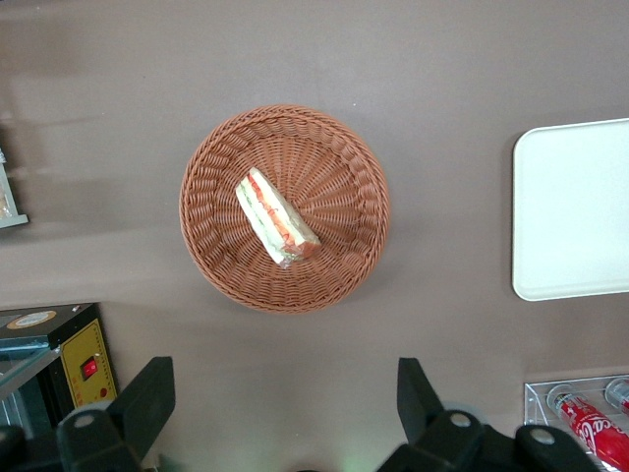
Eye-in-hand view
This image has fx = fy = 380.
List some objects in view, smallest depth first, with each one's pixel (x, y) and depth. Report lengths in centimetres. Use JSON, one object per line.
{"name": "wrapped sandwich", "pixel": [284, 235], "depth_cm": 48.0}
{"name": "black and yellow machine", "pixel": [55, 360], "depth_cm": 51.2}
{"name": "red soda bottle", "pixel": [609, 443], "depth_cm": 51.4}
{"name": "round wicker basket", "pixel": [338, 187], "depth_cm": 56.4}
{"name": "white tray", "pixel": [571, 202], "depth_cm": 57.5}
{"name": "white tray", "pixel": [537, 411], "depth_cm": 65.2}

